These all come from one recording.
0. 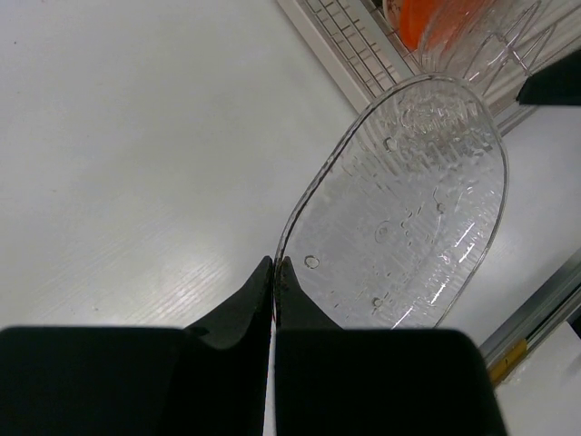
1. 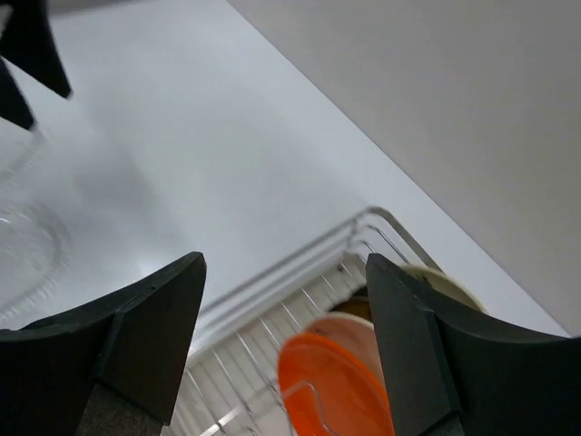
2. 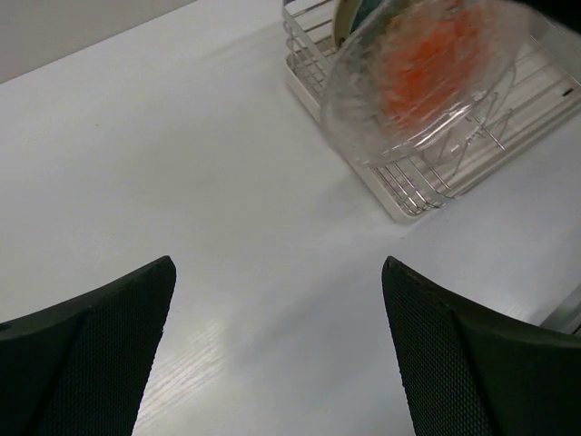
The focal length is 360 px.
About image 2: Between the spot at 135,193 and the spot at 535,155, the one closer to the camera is the spot at 135,193.
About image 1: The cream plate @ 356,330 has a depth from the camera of 302 mm.
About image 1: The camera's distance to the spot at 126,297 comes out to 94 mm.
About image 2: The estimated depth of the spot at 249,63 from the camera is 550 mm.
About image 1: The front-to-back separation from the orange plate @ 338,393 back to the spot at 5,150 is 205 mm.
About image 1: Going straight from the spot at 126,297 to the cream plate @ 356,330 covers 240 mm.
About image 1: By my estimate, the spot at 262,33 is 737 mm from the camera.
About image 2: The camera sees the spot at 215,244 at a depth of 454 mm.
